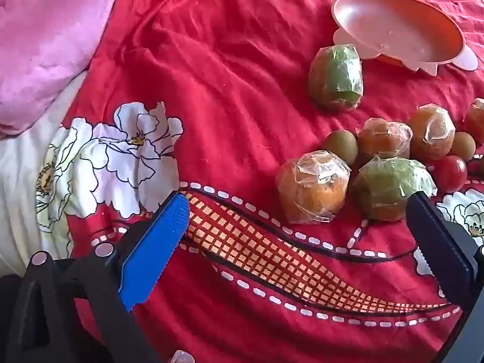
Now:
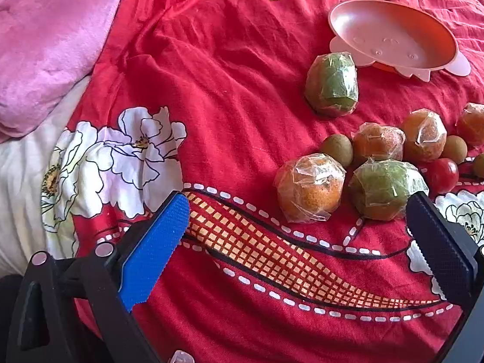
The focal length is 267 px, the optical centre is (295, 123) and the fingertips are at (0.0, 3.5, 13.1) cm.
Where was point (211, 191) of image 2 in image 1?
[208, 190]
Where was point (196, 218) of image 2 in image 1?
[193, 219]
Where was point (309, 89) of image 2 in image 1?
[312, 82]
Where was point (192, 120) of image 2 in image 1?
[190, 116]
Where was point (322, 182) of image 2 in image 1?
[326, 181]
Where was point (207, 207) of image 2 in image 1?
[204, 207]
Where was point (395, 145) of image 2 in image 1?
[402, 142]
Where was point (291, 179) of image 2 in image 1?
[292, 179]
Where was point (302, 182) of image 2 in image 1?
[304, 182]
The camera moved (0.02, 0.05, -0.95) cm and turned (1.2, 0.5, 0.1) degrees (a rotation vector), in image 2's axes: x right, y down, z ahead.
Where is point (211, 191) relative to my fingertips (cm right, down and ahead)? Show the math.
Same point in image 1: (208, 190)
Lens distortion: small
With the camera's turn undone = (208, 190) rotated by (-1.2, -0.5, -0.1) degrees = (205, 196)
Parallax in x = 205 − 211 = -6 px, too small to triangulate
Depth ≈ 15.8 cm
Right of the camera ≈ -5.3 cm
Down from the camera ≈ 4.3 cm
Offset = (right, down, depth) − fingertips = (-5.3, 4.3, 15.8) − (0.0, 3.5, 13.1) = (-5.3, 0.8, 2.7) cm
Between the fingers? no
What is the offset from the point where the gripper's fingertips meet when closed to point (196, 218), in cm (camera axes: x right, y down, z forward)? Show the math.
Same point in image 1: (193, 219)
Lens distortion: too large to triangulate
Depth ≈ 14.6 cm
Right of the camera ≈ -5.9 cm
Down from the camera ≈ 5.8 cm
Offset = (right, down, depth) − fingertips = (-5.9, 5.8, 14.6) − (0.0, 3.5, 13.1) = (-5.9, 2.3, 1.5) cm
Between the fingers? no
